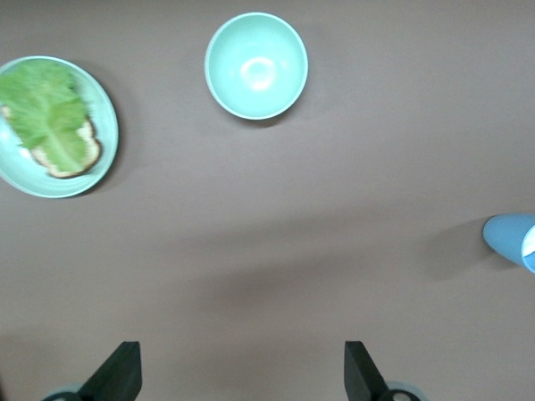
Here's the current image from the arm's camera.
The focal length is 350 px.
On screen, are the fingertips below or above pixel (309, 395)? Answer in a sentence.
The fingertips appear above pixel (309, 395) in the shot.
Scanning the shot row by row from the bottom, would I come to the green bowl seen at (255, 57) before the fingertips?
No.
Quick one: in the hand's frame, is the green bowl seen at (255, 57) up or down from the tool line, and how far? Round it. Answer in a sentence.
The up/down offset of the green bowl seen at (255, 57) from the tool axis, in the tool frame, is 10 inches up.
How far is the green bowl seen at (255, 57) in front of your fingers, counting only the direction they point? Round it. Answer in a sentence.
The forward distance from the fingertips along the gripper's pointing direction to the green bowl seen at (255, 57) is 14 inches.
